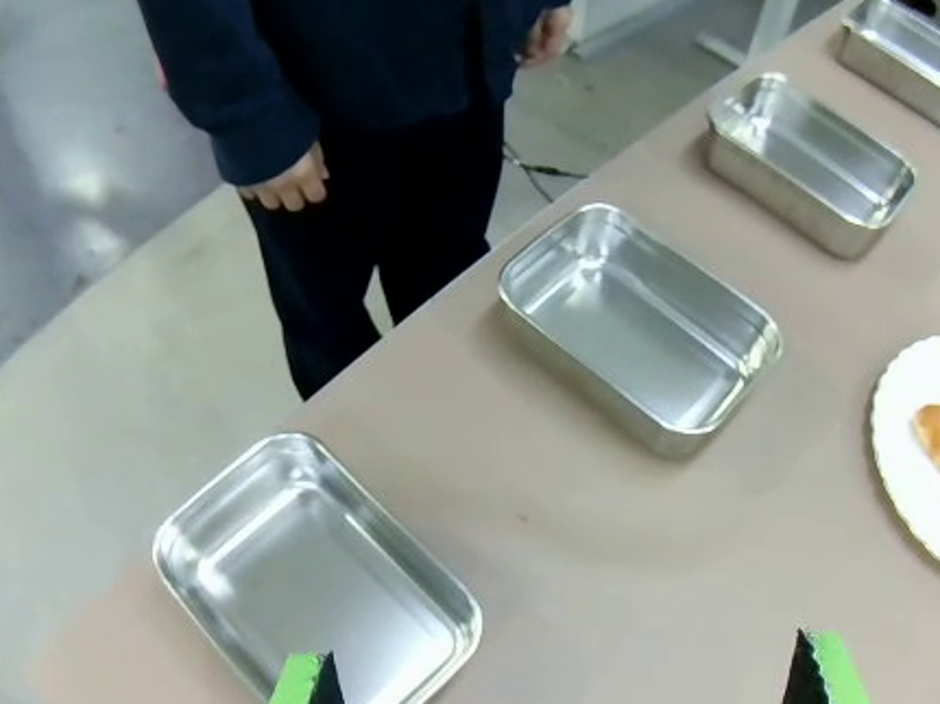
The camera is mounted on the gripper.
The longest visible dimension of the container @ (653,336) is 7 in.
The distance from the camera to the container @ (653,336) comes out to 23 in.
